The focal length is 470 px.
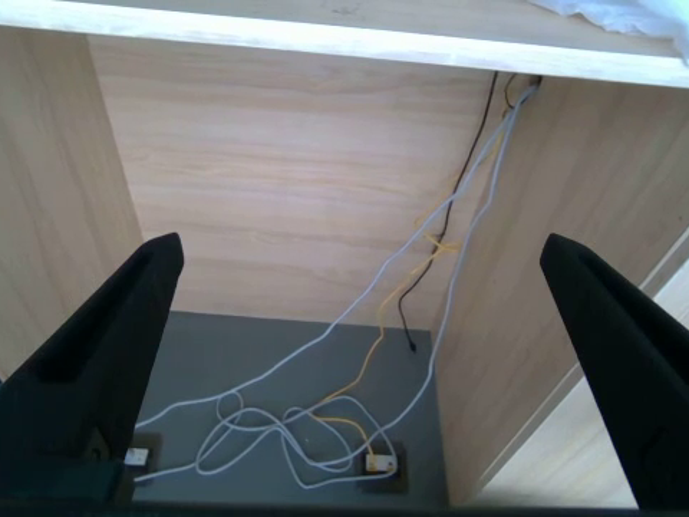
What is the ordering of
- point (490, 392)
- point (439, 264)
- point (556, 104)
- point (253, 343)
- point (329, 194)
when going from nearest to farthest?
point (556, 104)
point (490, 392)
point (329, 194)
point (439, 264)
point (253, 343)

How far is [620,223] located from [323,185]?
0.565m

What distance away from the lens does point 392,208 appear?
3.333ft

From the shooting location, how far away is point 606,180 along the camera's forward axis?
0.580 meters

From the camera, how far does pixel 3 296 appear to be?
64.0cm

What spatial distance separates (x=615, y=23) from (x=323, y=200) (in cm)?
71.8

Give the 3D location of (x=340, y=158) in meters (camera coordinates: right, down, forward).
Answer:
(-0.007, -0.188, 0.936)

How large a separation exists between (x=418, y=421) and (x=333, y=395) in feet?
0.672

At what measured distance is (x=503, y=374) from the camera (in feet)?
2.675

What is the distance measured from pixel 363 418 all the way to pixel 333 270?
1.143ft

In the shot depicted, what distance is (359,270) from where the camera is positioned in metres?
1.147

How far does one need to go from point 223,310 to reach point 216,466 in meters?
0.389

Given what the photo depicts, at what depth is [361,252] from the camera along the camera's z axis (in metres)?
1.104

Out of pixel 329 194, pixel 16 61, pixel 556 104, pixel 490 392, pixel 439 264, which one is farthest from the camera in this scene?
pixel 439 264

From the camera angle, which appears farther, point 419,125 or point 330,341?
point 330,341

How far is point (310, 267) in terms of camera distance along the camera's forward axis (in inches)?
45.03

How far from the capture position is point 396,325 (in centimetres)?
127.3

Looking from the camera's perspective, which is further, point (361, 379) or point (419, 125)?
point (361, 379)

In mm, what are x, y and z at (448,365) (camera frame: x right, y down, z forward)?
(236, 246, 1110)

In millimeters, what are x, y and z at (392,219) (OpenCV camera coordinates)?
(101, -80, 1035)

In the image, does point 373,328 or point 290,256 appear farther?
point 373,328

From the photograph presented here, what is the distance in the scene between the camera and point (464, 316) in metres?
1.031

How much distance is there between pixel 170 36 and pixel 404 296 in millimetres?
953
